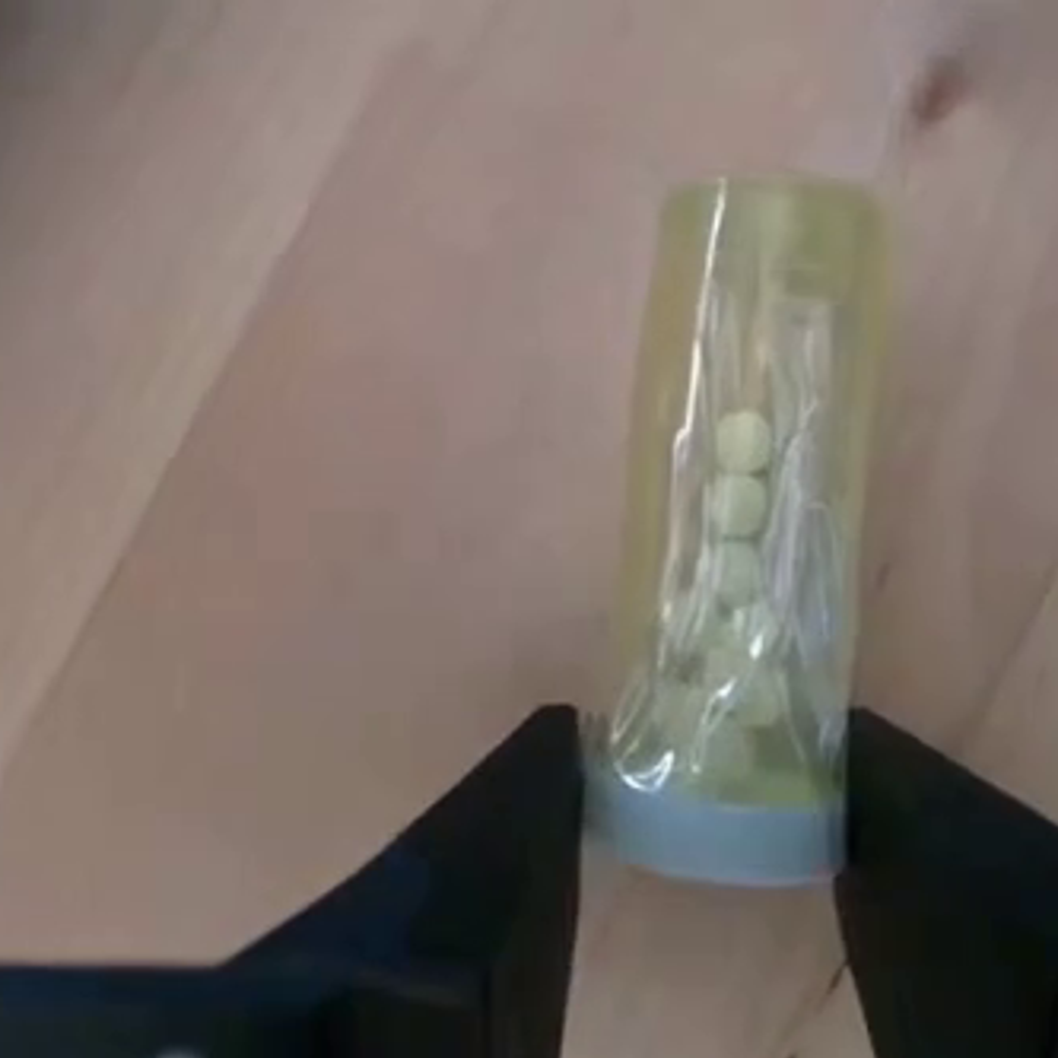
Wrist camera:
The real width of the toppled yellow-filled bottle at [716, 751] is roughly two centimetres.
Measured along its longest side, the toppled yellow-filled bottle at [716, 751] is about six centimetres.
